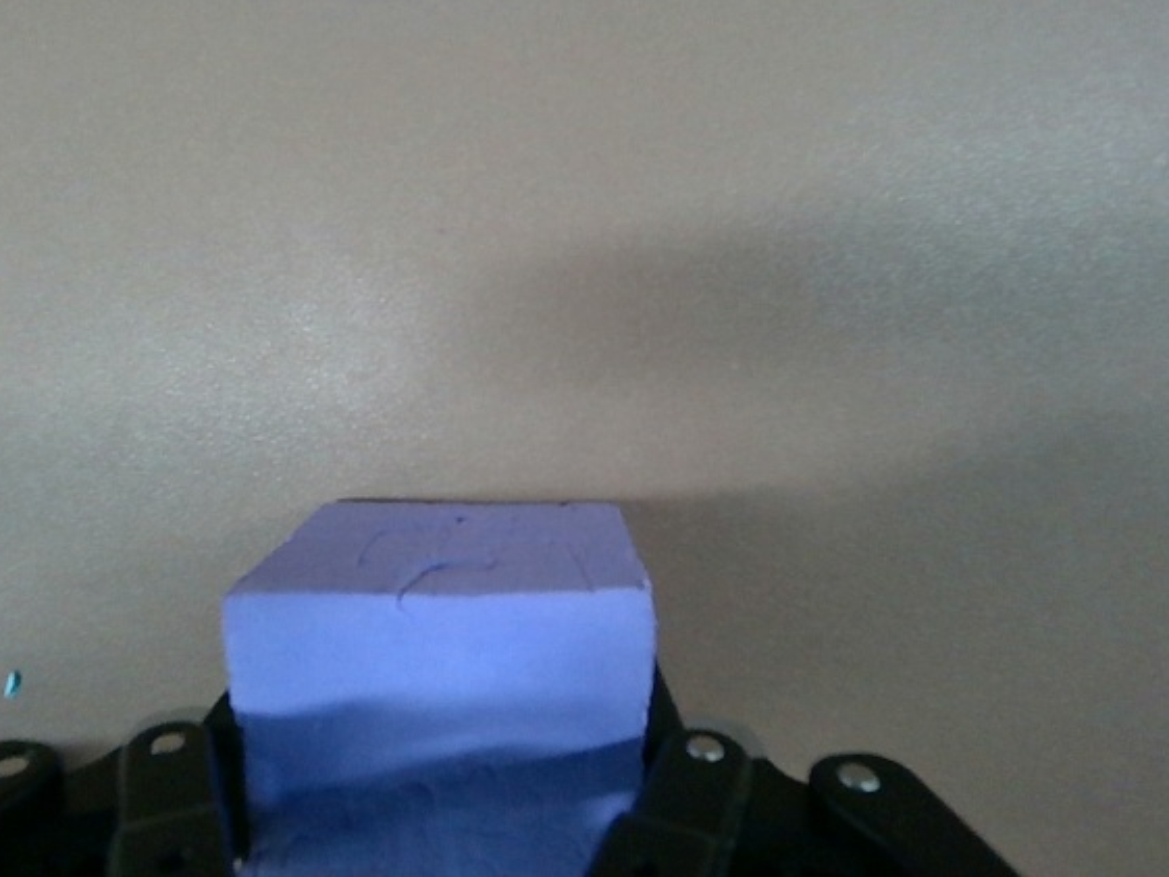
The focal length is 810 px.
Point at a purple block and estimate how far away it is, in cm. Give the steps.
Pixel: (442, 663)
Endpoints: (231, 689), (650, 689)
Size in pixels = 650 - 231 = 419 px
Actual size ≈ 5.9 cm
Distance = focal length · actual size / size in pixels = 810 · 5.9 / 419 = 11.4 cm
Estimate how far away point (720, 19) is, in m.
0.16
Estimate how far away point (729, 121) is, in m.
0.16
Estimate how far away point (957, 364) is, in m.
0.16
